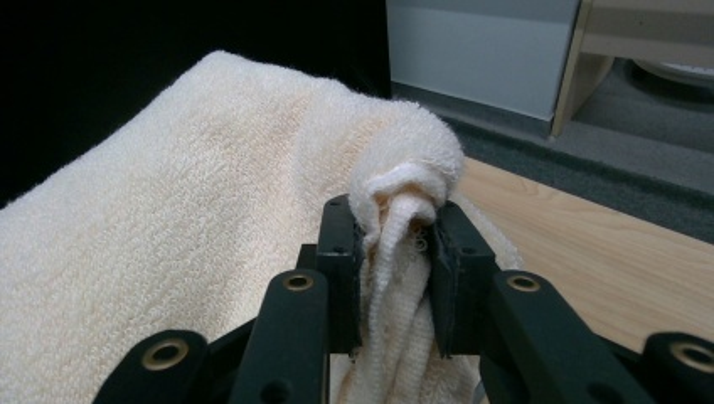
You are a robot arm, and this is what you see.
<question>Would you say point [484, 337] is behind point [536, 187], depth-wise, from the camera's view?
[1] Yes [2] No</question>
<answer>2</answer>
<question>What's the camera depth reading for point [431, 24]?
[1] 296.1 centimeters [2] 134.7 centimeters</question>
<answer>2</answer>
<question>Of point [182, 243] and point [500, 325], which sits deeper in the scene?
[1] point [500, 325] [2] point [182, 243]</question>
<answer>2</answer>
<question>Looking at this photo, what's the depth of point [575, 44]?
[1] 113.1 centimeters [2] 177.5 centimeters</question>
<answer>1</answer>
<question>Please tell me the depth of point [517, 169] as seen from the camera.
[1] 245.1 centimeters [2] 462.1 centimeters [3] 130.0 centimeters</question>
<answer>3</answer>
